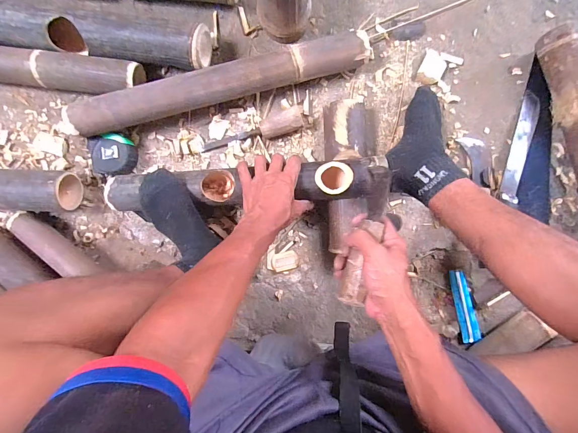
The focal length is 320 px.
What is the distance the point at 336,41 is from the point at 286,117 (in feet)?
0.520

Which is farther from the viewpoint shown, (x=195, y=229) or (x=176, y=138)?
(x=176, y=138)

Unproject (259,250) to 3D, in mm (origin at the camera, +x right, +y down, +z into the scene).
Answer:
(-40, 47, 426)

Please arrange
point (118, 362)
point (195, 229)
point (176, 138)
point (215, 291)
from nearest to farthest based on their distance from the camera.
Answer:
point (118, 362) < point (215, 291) < point (195, 229) < point (176, 138)

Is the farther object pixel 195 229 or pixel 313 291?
pixel 313 291

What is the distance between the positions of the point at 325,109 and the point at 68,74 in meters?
0.467

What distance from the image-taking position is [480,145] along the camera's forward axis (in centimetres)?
62.0

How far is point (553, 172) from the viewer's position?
0.624 meters

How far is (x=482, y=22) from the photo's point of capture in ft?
2.054

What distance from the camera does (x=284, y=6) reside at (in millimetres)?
514

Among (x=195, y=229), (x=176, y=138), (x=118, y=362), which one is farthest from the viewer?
(x=176, y=138)

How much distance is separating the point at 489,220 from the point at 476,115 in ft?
0.987

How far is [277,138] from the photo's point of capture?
0.624 m

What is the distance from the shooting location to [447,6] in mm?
620

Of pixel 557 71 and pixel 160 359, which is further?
pixel 557 71

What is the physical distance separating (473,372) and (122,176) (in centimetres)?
61.0

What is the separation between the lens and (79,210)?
62.7cm

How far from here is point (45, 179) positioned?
545mm

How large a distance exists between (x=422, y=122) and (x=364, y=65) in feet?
0.543

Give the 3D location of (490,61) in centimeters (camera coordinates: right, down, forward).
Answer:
(40.1, -31.0, 63.0)

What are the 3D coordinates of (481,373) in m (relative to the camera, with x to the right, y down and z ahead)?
(0.229, 0.187, 0.377)

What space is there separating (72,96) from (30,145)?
0.127 meters

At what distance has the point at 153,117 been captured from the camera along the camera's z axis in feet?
1.822
